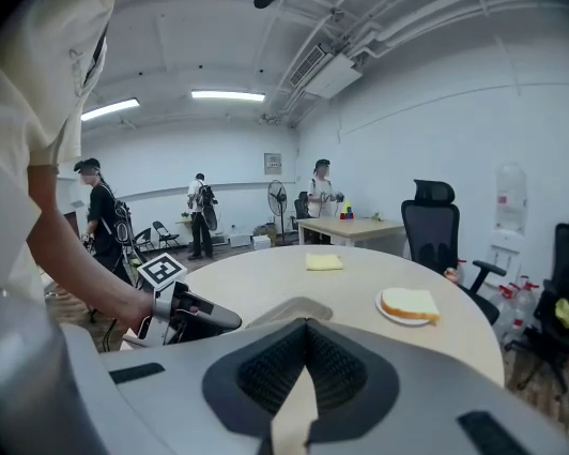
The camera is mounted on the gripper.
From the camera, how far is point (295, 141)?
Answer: The camera is 162.1 in from point (295, 141).
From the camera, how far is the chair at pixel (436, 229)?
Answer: The camera is 30.9 in from the chair at pixel (436, 229).
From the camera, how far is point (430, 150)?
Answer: The camera is 48.0 in from point (430, 150).
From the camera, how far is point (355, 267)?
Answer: The camera is 22.7 in from point (355, 267).
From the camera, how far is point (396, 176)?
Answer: The camera is 66.0 in from point (396, 176).
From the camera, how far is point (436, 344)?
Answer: The camera is 7.0 in from point (436, 344).
